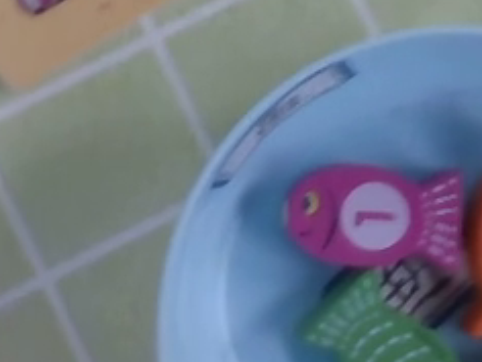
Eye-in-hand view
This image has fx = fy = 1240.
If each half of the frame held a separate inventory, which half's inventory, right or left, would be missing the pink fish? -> Left
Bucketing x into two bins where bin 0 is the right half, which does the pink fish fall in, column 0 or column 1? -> Column 0
